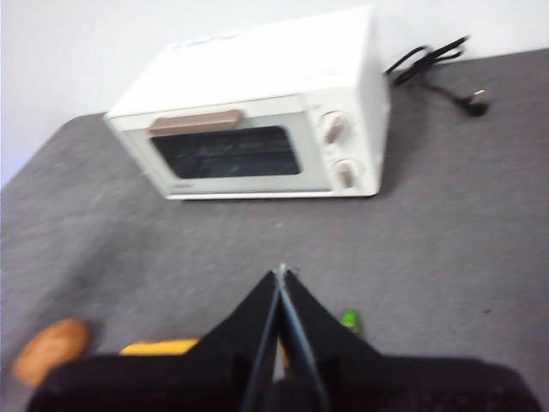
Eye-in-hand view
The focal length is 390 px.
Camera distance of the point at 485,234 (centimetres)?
47.1 cm

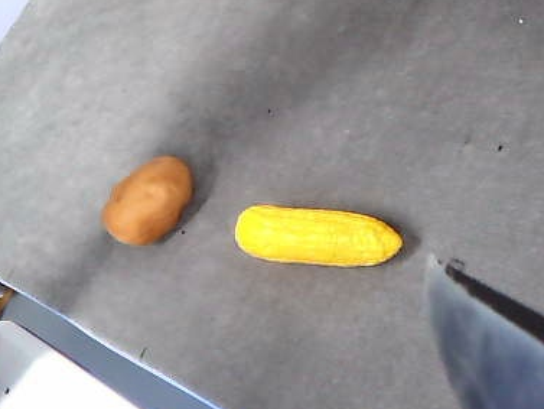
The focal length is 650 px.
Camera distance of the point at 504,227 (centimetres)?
45.9 cm

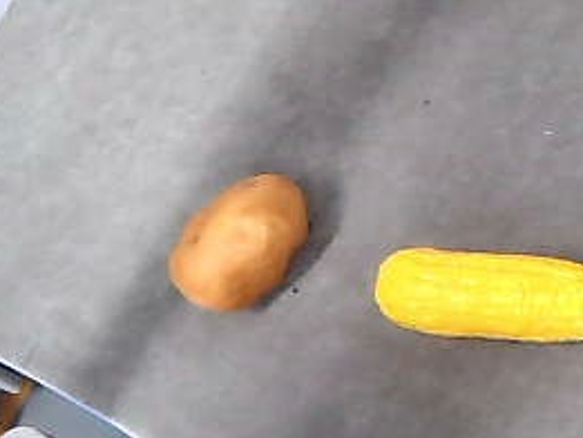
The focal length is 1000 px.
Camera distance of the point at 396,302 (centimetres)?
50.8 cm

